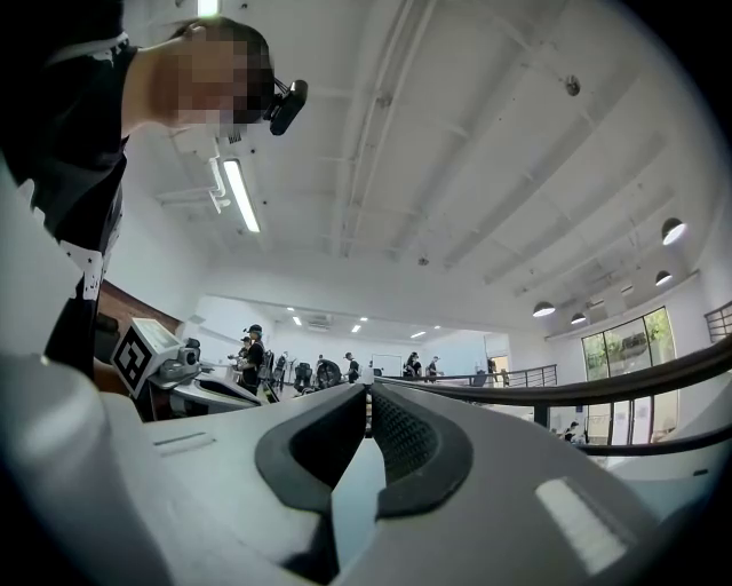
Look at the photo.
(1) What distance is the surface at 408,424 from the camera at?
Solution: 0.07 m
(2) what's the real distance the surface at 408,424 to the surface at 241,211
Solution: 2.90 m
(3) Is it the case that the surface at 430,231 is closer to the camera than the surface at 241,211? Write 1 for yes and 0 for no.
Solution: 0
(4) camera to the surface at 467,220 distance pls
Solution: 3.01 m
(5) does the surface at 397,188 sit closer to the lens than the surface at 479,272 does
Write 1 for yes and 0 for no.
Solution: 1
